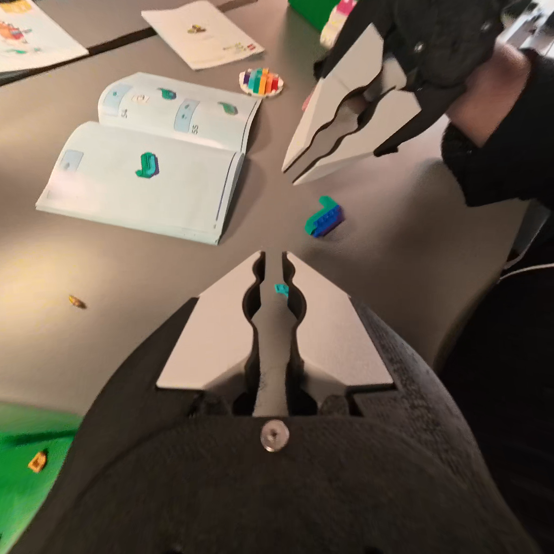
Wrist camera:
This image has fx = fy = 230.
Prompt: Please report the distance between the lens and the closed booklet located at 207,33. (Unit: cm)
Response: 37.7

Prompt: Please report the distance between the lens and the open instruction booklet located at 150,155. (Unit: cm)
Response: 23.8

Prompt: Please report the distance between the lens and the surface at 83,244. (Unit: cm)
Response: 20.9

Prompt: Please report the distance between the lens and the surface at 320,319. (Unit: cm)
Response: 8.5

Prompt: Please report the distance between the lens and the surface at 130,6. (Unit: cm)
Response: 38.6

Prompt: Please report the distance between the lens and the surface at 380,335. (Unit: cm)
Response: 7.9

